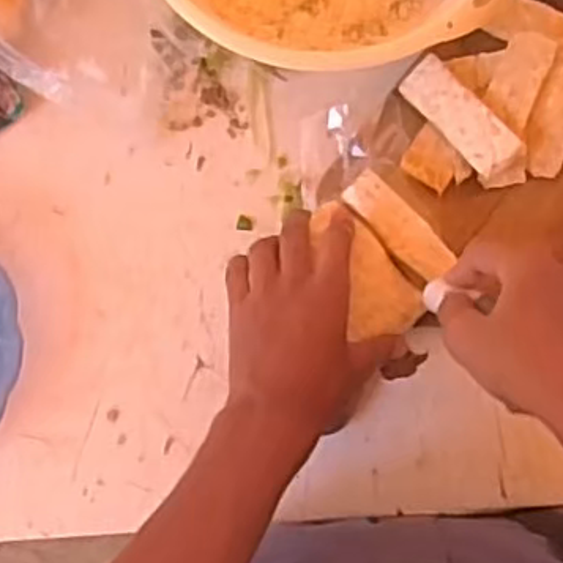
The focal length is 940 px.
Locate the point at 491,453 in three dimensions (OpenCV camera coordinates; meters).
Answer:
(0.138, 0.112, 0.625)

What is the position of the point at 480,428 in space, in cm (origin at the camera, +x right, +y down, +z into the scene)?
(13.1, 9.6, 62.8)

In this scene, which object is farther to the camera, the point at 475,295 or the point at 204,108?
the point at 204,108

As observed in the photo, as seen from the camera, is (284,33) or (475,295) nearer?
(475,295)

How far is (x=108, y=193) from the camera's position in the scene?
66.2 centimetres

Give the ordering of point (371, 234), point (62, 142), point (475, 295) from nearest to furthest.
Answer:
1. point (475, 295)
2. point (371, 234)
3. point (62, 142)

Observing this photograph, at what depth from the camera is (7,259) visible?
2.158 ft

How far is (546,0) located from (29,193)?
1.269 ft

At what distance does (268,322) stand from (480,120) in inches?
7.66

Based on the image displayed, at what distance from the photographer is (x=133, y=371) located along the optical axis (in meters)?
0.648

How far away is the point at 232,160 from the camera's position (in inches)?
25.99

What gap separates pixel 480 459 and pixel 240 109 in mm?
290

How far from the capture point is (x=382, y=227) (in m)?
0.600

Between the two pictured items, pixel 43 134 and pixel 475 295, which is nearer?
pixel 475 295

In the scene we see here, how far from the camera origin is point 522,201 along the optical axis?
627 millimetres

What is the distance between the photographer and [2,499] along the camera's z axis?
64.1 cm

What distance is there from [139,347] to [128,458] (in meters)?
0.073

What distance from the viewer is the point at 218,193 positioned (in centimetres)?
65.6

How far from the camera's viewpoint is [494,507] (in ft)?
2.037

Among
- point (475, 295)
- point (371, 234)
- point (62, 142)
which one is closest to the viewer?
point (475, 295)

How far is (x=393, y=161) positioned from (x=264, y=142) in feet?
0.320

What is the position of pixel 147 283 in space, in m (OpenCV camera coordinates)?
(-0.092, 0.001, 0.652)

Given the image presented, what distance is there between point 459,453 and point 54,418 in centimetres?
27.0
